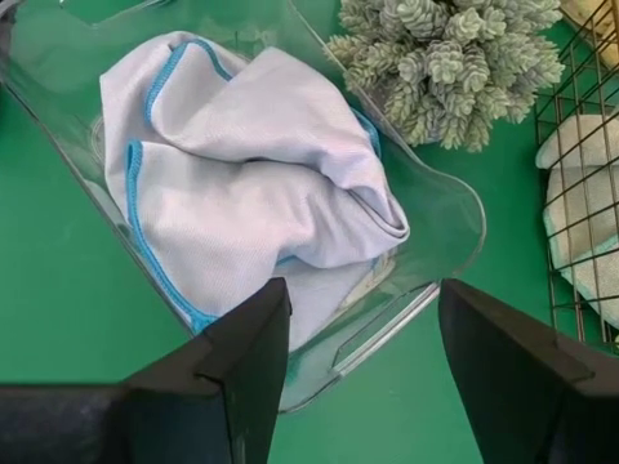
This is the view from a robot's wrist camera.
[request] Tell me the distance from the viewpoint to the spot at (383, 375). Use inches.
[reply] 12.1 in
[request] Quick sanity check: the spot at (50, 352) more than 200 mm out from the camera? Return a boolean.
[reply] True
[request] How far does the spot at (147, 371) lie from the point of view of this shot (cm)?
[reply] 6.3 cm
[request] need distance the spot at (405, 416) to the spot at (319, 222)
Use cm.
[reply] 16.3 cm
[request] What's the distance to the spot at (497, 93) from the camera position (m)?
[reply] 0.258 m
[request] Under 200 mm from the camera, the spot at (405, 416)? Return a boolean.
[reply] False
